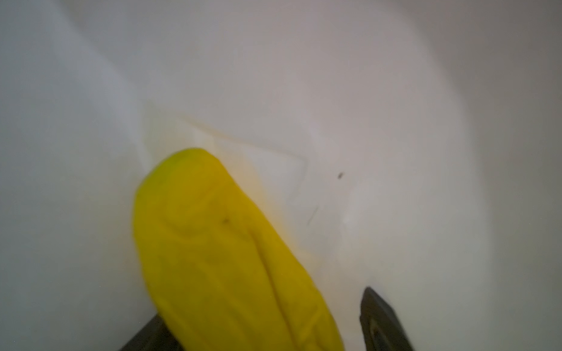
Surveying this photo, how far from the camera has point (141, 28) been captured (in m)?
0.130

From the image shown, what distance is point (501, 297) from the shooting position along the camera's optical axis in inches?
8.52

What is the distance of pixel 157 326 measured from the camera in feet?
0.221

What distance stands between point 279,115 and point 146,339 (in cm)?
14.0

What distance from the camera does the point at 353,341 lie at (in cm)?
13.0

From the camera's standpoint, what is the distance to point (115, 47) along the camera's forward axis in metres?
0.119

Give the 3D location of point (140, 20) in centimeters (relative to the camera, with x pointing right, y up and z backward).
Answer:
(-9.0, 9.2, -13.2)

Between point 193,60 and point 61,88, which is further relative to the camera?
point 193,60

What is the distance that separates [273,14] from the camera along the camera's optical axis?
0.196 m

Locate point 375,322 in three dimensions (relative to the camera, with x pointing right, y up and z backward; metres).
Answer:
(0.036, -0.053, -0.076)

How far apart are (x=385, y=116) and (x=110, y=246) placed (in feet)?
0.837

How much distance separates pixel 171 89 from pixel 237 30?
8.0 cm

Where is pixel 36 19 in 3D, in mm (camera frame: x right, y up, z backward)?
(-125, 75, -105)

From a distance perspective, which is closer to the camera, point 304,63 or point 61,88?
point 61,88

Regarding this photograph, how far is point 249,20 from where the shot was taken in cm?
17.8

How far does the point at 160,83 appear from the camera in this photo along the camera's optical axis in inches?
4.90

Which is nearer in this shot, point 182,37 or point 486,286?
point 182,37

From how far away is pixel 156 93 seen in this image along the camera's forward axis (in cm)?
12.1

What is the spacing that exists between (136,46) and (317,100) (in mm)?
135

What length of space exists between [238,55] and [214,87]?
3.8 cm

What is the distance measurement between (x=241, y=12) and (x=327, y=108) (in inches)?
4.15

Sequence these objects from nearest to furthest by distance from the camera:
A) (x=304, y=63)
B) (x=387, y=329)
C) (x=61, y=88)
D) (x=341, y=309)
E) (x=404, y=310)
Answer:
1. (x=387, y=329)
2. (x=61, y=88)
3. (x=341, y=309)
4. (x=404, y=310)
5. (x=304, y=63)

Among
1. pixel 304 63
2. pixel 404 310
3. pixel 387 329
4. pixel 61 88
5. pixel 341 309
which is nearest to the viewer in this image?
pixel 387 329
